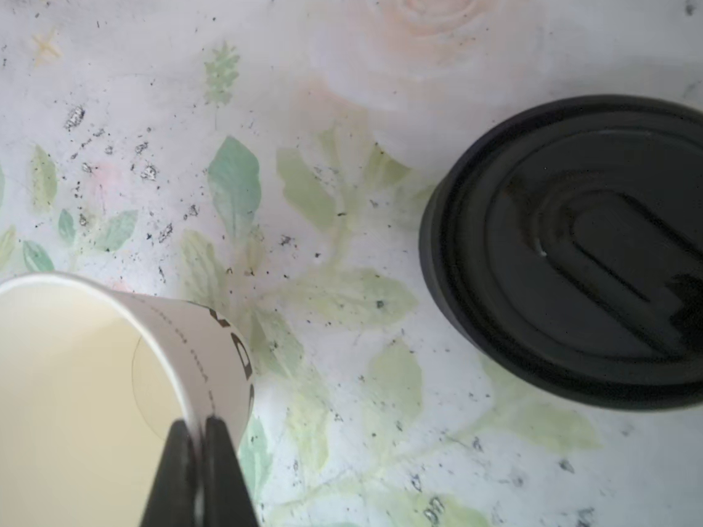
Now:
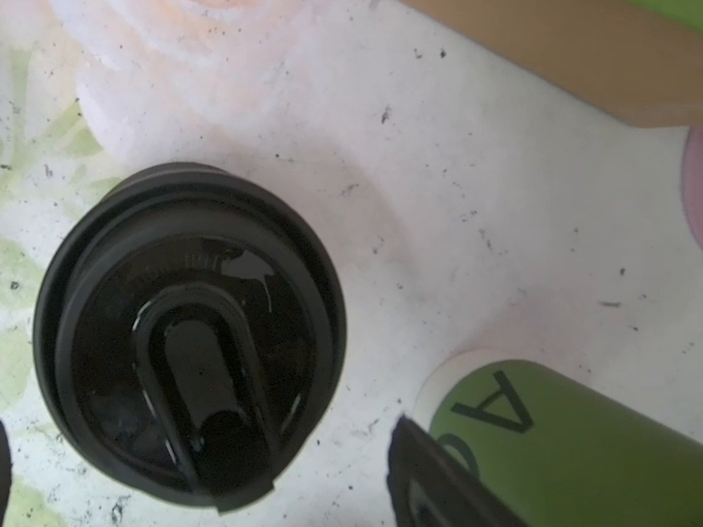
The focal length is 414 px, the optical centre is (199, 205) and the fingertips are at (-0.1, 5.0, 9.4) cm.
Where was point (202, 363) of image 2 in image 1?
[623, 239]
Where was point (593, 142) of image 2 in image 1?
out of view
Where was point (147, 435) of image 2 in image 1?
[617, 337]
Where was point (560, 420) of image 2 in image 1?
out of view
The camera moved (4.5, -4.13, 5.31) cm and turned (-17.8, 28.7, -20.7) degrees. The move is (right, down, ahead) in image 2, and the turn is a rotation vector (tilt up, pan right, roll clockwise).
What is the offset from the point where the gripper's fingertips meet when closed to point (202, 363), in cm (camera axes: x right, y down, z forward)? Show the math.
Same point in image 1: (623, 239)
Lens distortion: small
With the camera's turn undone = (623, 239) rotated by (17.8, -28.7, 20.7) degrees = (318, 194)
Disparity in y = 194 - 363 = -169 px
Pixels from centre = 194 - 205 = -11 px
Depth = (focal length * move down - pixels from centre * move ahead) / disparity = (414 * (-4.13) - (-11) * 5.31) / (-169) = (-1709.82 - (-58.41)) / (-169) = -1651.41 / (-169) = 9.8 cm
Right of the camera ~ 0.1 cm
Down from the camera ~ 3.5 cm
Offset = (right, down, depth) - fingertips = (0.1, 3.5, 9.8) - (-0.1, 5.0, 9.4) = (0.2, -1.5, 0.4) cm
Between the fingers? maybe
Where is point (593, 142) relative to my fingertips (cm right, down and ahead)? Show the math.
Same point in image 1: out of view, so can't triangulate
Depth ~ 17.2 cm
Right of the camera = (x - centre x) * depth / focal length = (593 - 199) * 17.2 / 414 = 16.4 cm
Down from the camera = (y - centre y) * depth / focal length = (142 - 205) * 17.2 / 414 = -2.6 cm
Offset = (right, down, depth) - fingertips = (16.4, -2.6, 17.2) - (-0.1, 5.0, 9.4) = (16.5, -7.6, 7.8) cm
Between the fingers? no
